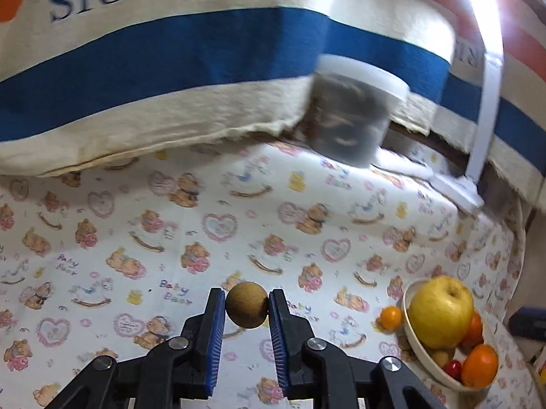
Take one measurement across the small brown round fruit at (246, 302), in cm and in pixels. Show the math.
Actual size: about 2.4 cm
Opposite edges: (246, 281), (246, 329)
Apparent size = 329 - 281 = 48 px
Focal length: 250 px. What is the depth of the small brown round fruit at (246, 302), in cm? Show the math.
Depth = focal length * actual size / apparent size = 250 * 2.4 / 48 = 12.5 cm
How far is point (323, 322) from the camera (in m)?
0.242
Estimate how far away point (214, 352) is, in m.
0.080
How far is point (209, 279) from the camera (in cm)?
26.1
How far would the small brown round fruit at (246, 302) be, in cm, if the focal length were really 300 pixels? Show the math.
Depth = focal length * actual size / apparent size = 300 * 2.4 / 48 = 15.0 cm
